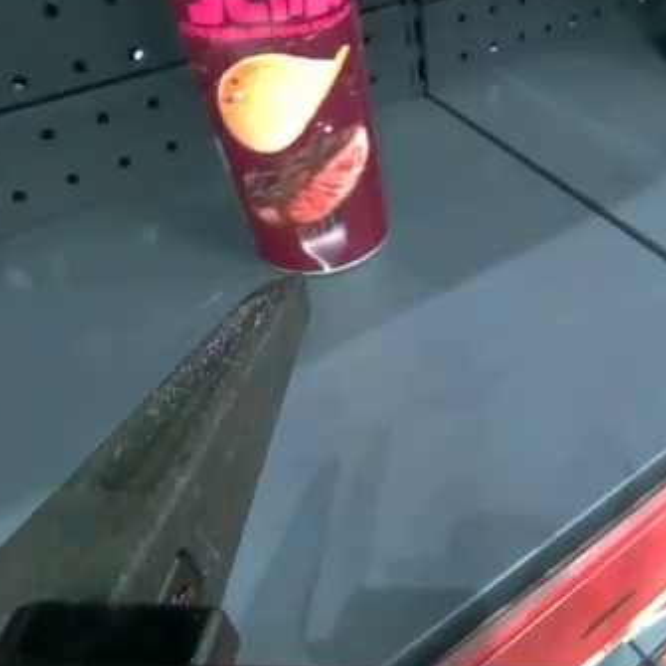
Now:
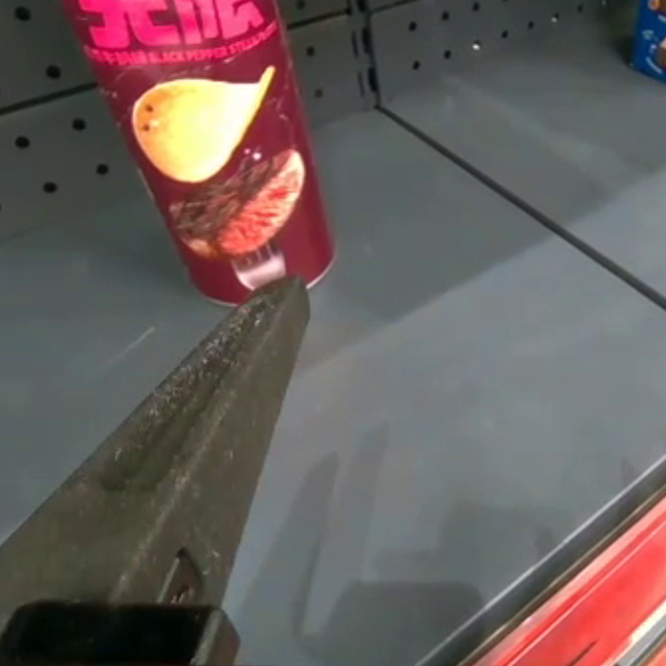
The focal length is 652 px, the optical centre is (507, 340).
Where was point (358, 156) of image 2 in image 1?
[409, 139]
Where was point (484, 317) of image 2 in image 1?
[532, 288]
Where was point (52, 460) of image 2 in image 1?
[133, 406]
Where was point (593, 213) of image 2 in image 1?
[636, 196]
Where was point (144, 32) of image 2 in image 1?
[236, 10]
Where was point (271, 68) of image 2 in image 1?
[346, 46]
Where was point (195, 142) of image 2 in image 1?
[273, 114]
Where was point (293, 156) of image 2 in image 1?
[359, 130]
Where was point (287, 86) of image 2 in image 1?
[358, 65]
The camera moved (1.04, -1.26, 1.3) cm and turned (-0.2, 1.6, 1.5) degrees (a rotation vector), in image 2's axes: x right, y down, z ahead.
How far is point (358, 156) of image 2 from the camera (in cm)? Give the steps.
Match in image 1: (409, 139)
Lens distortion: small
With the camera's turn undone = (409, 139) rotated by (0.2, -1.6, -1.5) degrees = (385, 138)
Shift in x = 385 - 358 = 27 px
Pixels from centre = 385 - 507 = -122 px
Depth = (focal length · move right - pixels from centre · move ahead) / shift = (652 · 1.04 - (-122) · 1.3) / 27 = (678.08 - (-158.6)) / 27 = 836.68 / 27 = 31.0 cm
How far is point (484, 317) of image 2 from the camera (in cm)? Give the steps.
Match in image 1: (532, 288)
Lens distortion: small
With the camera's turn undone = (532, 288) rotated by (0.2, -1.6, -1.5) degrees = (512, 285)
Shift in y = 285 - 317 = -32 px
Pixels from centre = 285 - 340 = -55 px
Depth = (focal length · move down - pixels from centre · move ahead) / shift = (652 · (-1.26) - (-55) · 1.3) / (-32) = (-821.52 - (-71.5)) / (-32) = -750.02 / (-32) = 23.4 cm
